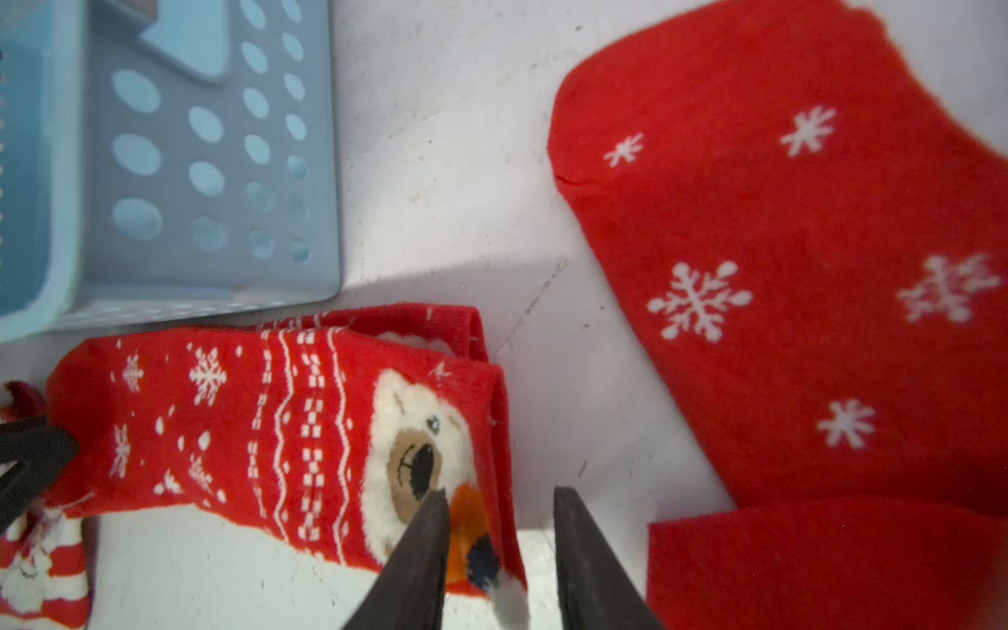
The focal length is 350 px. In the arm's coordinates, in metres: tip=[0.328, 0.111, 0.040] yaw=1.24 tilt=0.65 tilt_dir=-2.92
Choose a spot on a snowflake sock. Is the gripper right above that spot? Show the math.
Snowflake sock: at (785, 200)
Going straight down, the gripper lands at: (499, 510)
Offset right in the image ≈ 0.073 m
Offset up in the image ≈ 0.078 m
Image right, in the arm's axes = (cos(yaw), sin(yaw)) = (cos(1.24), sin(1.24)) = (0.325, 0.946)
Image up, in the arm's axes = (-sin(yaw), cos(yaw)) = (-0.946, 0.325)
Move = offset right × image right + offset up × image up = 0.073 × (0.325, 0.946) + 0.078 × (-0.946, 0.325) = (-0.050, 0.094) m
Goal = tip + move = (0.328, 0.111) + (-0.050, 0.094) = (0.278, 0.205) m
Distance to move = √((-0.050)² + 0.094²) = 0.106 m
Lined up (within 0.02 m)? 0.106 ≥ 0.02, so no
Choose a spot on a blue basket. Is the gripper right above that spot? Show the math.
Blue basket: at (169, 213)
Going straight down, the gripper lands at: (499, 510)
Offset right in the image ≈ -0.074 m
Offset up in the image ≈ 0.072 m
Image right, in the arm's axes = (cos(yaw), sin(yaw)) = (cos(1.24), sin(1.24)) = (0.325, 0.946)
Image up, in the arm's axes = (-sin(yaw), cos(yaw)) = (-0.946, 0.325)
Move = offset right × image right + offset up × image up = -0.074 × (0.325, 0.946) + 0.072 × (-0.946, 0.325) = (-0.092, -0.047) m
Goal = tip + move = (0.328, 0.111) + (-0.092, -0.047) = (0.236, 0.064) m
Distance to move = √((-0.092)² + (-0.047)²) = 0.103 m
Lined up (within 0.02 m)? 0.103 ≥ 0.02, so no
